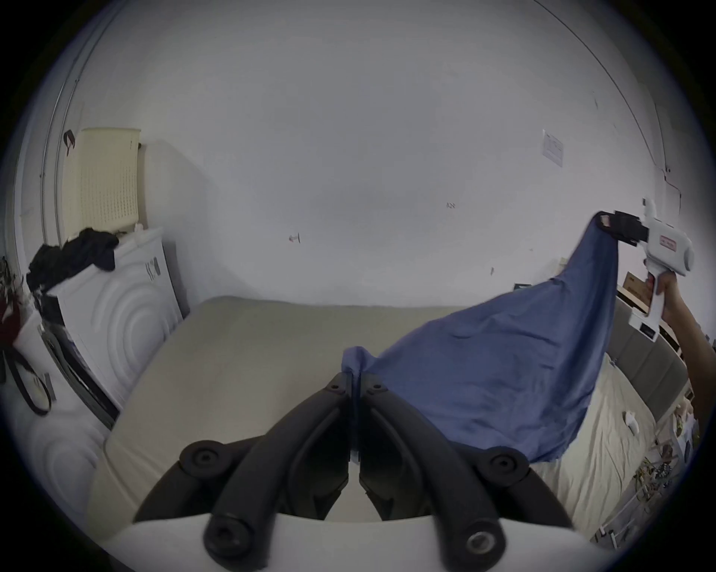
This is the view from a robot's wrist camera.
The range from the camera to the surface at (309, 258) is 86.5 centimeters.
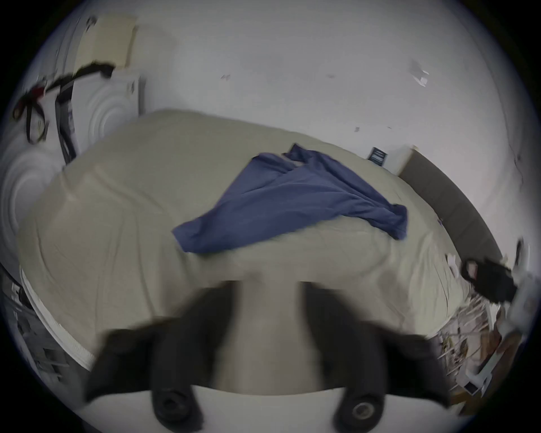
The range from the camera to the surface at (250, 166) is 42.3 centimeters.
